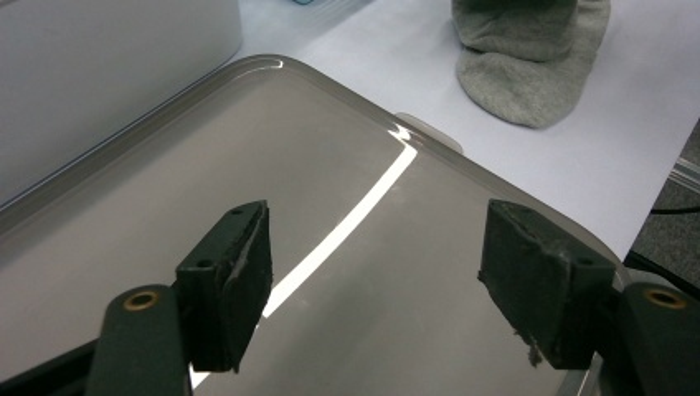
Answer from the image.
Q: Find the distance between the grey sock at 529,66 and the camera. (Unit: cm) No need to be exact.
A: 22 cm
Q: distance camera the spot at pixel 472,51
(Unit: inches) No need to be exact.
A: 9 in
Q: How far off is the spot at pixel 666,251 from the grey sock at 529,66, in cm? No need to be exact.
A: 101 cm
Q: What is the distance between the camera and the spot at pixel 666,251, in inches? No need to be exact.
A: 36 in
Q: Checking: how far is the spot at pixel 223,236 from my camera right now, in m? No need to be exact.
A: 0.08 m
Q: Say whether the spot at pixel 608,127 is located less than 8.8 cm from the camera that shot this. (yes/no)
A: no
